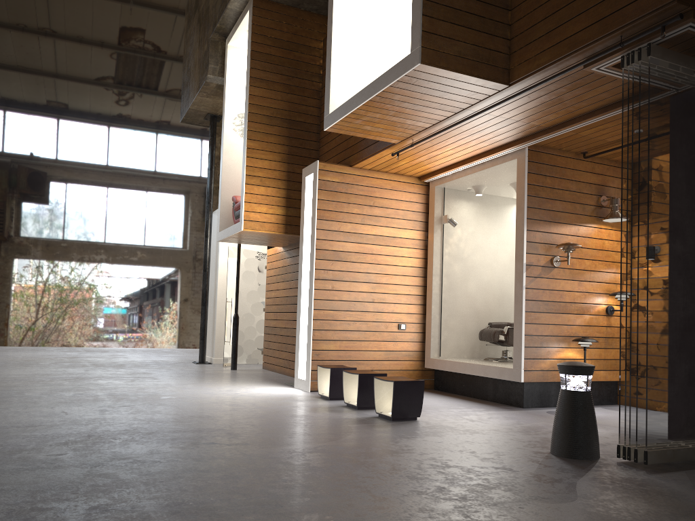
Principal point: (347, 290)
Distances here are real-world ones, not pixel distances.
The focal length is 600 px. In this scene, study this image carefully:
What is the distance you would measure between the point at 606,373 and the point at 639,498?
4.25 m

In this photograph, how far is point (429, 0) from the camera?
16.4 feet

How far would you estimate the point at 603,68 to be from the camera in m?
4.73

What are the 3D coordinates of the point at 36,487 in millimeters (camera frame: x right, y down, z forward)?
(-1655, 1048, 3198)

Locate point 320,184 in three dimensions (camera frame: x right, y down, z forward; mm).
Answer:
(-359, -1424, 8047)

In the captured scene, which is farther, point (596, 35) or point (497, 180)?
point (497, 180)

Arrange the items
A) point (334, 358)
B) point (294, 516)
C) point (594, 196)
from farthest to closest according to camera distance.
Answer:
point (334, 358) → point (594, 196) → point (294, 516)

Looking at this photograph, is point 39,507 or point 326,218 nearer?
point 39,507

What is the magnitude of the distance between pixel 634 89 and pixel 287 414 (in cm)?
413

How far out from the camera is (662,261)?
14.0 ft

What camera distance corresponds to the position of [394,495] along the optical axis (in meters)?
3.27

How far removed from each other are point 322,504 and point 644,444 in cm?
250

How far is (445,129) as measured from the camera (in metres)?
6.31

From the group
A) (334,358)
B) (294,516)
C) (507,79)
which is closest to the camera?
(294,516)

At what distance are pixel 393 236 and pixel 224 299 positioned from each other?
4994mm

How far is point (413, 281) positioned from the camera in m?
8.61

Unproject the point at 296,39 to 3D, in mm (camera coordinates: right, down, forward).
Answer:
(-787, -3856, 9235)

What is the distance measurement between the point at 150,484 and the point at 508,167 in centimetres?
579

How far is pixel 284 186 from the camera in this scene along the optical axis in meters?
9.08

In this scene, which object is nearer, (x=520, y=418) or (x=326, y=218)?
(x=520, y=418)

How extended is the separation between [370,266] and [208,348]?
562 cm

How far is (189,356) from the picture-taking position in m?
14.2

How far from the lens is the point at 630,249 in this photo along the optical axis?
14.2 feet
